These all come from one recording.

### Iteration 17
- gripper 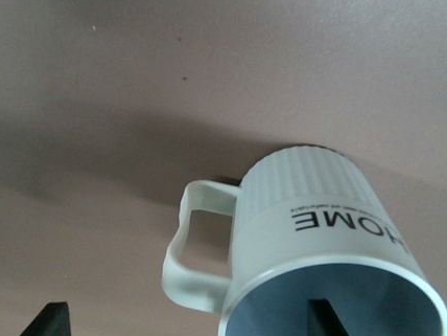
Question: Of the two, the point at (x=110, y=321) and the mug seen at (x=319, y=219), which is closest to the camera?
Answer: The mug seen at (x=319, y=219)

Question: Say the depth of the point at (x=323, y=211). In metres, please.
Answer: 0.156 meters


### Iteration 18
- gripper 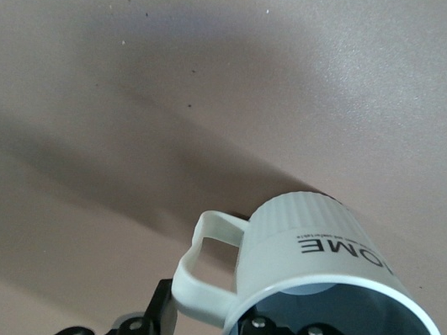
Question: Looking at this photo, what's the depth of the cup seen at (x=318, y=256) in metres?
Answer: 0.125 meters

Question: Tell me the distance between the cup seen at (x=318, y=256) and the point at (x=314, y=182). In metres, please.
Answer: 0.077 meters

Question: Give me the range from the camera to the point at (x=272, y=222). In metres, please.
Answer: 0.167 meters

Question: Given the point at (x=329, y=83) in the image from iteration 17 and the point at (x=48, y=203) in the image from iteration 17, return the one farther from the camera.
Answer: The point at (x=48, y=203) in the image from iteration 17

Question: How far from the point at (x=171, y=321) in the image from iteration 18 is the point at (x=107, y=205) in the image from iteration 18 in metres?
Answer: 0.104 meters

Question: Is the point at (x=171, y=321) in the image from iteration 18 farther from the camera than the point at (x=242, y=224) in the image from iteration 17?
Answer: Nope

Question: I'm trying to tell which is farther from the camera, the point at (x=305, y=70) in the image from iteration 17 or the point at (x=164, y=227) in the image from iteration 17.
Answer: The point at (x=164, y=227) in the image from iteration 17

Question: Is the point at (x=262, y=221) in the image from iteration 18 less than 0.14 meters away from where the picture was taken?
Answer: Nope

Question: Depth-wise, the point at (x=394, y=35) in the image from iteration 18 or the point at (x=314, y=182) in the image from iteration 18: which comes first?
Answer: The point at (x=394, y=35) in the image from iteration 18

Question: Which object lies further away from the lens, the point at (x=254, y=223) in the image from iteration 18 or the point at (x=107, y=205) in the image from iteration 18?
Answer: The point at (x=107, y=205) in the image from iteration 18

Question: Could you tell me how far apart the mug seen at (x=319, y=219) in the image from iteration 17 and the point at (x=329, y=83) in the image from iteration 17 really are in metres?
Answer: 0.079 meters

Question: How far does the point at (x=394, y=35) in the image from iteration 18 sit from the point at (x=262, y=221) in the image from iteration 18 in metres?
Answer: 0.117 meters

